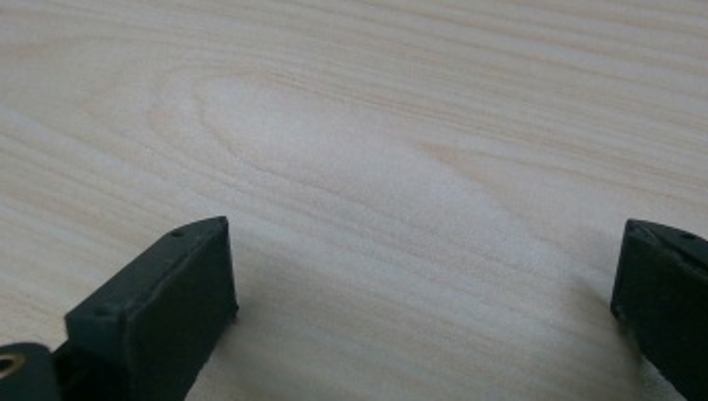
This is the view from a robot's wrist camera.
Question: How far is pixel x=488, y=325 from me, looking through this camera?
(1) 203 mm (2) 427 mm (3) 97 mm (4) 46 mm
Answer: (3) 97 mm

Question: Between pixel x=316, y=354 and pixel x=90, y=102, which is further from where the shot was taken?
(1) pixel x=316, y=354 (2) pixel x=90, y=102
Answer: (2) pixel x=90, y=102

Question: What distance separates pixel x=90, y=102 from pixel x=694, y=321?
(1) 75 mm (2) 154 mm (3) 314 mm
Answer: (2) 154 mm

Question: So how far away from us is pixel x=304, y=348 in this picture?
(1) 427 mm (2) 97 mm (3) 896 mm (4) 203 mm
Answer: (2) 97 mm

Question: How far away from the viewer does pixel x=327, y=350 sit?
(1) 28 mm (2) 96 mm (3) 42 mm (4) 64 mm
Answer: (2) 96 mm

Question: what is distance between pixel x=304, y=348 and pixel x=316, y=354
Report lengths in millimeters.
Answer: 3 mm

